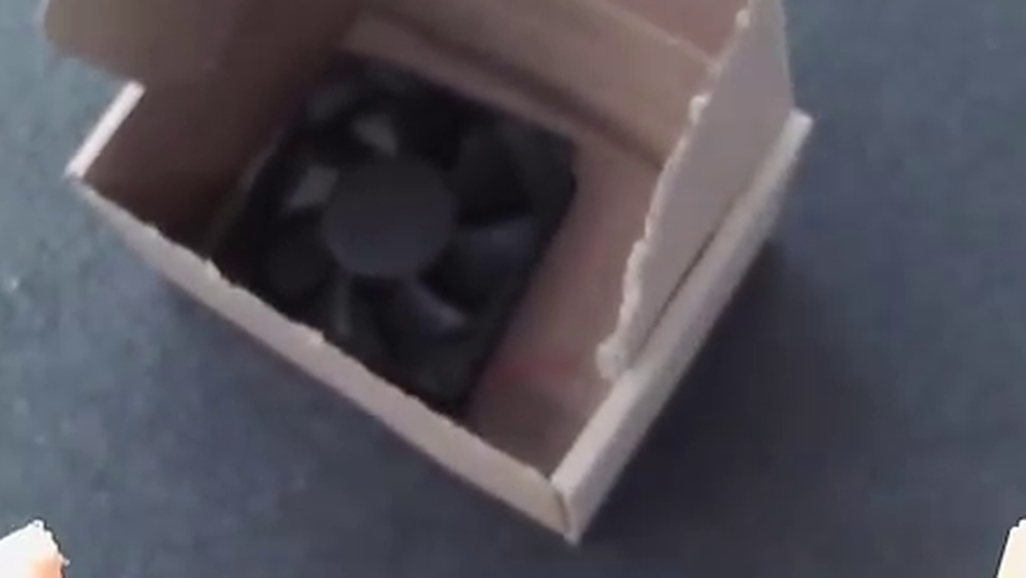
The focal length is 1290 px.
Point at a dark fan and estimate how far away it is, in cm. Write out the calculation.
Position in the image: (407, 207)
Endpoints: (274, 151), (525, 287)
Apparent size = √((525 - 274)² + (287 - 151)²) = 285 px
True size ≈ 9.6 cm
Depth = focal length · true size / apparent size = 1290 · 9.6 / 285 = 43.5 cm
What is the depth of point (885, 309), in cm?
41.6
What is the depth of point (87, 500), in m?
0.42
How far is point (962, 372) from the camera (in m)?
0.41
